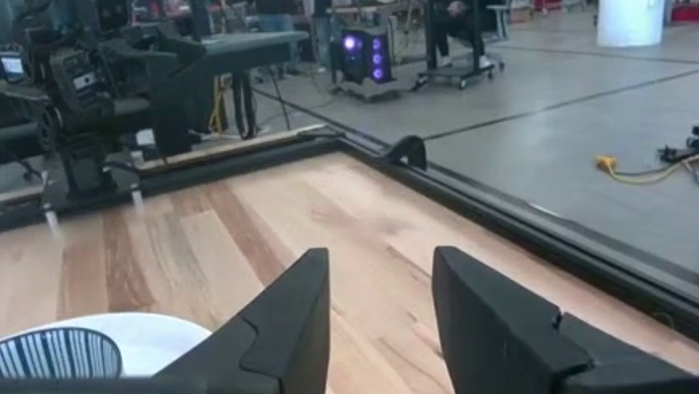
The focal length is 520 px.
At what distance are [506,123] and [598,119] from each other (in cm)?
63.6

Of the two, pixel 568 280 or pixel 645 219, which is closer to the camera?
pixel 568 280

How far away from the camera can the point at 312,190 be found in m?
0.675

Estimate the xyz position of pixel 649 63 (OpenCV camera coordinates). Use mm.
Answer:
(2883, -1284, 4995)

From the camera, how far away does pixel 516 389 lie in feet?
0.229

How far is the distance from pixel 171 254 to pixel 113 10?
0.885 ft

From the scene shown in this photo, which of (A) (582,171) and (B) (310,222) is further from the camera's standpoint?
(A) (582,171)

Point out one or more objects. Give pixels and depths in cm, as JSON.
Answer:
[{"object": "table", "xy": [163, 246], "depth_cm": 56.0}]

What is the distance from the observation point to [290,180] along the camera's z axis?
725 mm

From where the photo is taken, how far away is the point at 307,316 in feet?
0.242

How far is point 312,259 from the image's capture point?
0.098 meters

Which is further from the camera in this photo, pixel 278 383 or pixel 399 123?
pixel 399 123

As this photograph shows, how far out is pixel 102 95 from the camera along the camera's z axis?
1.723 ft

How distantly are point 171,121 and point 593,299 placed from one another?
3.135ft

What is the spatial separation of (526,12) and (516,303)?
6552mm

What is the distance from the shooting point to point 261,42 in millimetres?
1242

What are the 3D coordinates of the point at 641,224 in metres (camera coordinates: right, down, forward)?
(1.312, 0.121, 2.368)

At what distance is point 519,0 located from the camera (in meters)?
5.736
